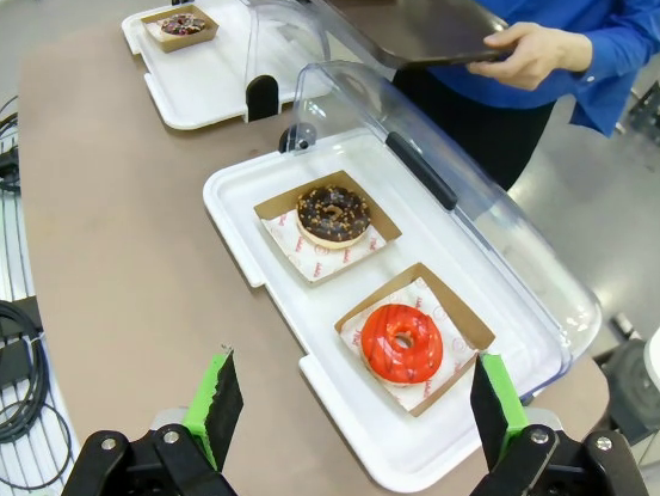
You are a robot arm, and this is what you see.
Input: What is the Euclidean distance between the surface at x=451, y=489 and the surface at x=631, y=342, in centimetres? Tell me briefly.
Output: Taking depth into account, the surface at x=451, y=489 and the surface at x=631, y=342 are 112.4 cm apart.
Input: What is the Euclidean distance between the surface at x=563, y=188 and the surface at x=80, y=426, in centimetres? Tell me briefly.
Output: Taking depth into account, the surface at x=563, y=188 and the surface at x=80, y=426 are 238.9 cm apart.
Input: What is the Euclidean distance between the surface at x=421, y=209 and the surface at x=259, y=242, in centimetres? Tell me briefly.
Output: Taking depth into account, the surface at x=421, y=209 and the surface at x=259, y=242 are 22.9 cm apart.
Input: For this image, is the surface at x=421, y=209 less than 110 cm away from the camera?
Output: yes
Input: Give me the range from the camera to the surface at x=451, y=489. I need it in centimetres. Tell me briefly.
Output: Looking through the camera, the surface at x=451, y=489 is about 39.1 cm away.
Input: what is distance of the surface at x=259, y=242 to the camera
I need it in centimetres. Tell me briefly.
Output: The depth of the surface at x=259, y=242 is 52.7 cm.
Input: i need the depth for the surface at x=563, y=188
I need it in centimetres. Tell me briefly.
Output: From the viewpoint of this photo, the surface at x=563, y=188 is 212.1 cm away.
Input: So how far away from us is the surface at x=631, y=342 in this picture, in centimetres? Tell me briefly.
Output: Seen from the camera, the surface at x=631, y=342 lies at a depth of 113.0 cm.
